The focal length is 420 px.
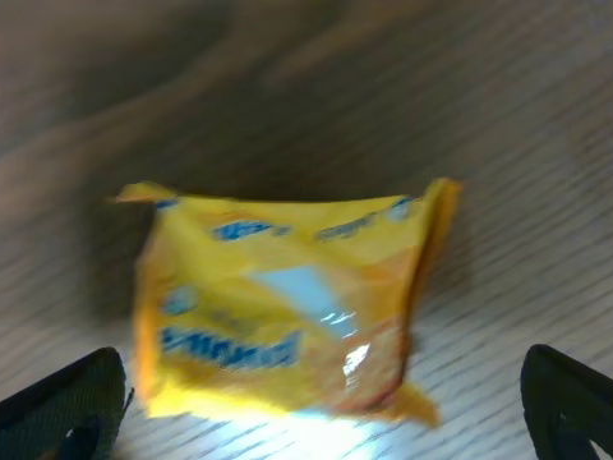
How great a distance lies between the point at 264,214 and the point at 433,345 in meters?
0.064

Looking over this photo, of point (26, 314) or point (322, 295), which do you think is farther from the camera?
point (26, 314)

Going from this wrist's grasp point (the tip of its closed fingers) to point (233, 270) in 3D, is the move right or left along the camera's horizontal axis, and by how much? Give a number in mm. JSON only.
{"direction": "left", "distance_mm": 17}

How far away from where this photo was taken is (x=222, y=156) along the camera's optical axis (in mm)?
108

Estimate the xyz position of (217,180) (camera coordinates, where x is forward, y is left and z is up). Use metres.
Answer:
(0.109, 0.023, 0.013)

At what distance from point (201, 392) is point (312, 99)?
75 millimetres

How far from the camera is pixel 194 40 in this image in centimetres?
10.3

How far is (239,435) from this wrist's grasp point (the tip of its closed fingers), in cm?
4.3

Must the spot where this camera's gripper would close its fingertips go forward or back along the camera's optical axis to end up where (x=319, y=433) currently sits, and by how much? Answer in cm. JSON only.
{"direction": "forward", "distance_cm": 2.7}

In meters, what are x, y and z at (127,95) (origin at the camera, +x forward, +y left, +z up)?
(0.105, 0.045, 0.034)

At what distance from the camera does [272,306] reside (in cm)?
8.6

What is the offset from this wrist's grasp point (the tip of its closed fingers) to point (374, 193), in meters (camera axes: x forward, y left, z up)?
(0.015, -0.016, 0.044)

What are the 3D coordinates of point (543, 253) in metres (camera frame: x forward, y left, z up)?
(0.113, -0.066, -0.007)

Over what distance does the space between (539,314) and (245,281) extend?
8.6cm

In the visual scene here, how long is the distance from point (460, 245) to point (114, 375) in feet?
0.302

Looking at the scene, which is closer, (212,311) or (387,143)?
(212,311)

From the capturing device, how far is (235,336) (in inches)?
3.43

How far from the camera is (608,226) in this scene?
0.112m

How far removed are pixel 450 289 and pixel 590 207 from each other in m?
0.045

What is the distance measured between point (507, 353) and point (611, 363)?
0.032 m

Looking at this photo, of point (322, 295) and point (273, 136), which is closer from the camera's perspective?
point (322, 295)

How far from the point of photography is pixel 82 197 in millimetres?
109

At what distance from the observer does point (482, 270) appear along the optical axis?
114 millimetres

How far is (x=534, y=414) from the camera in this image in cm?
8.6

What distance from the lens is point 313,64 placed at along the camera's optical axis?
4.11 inches
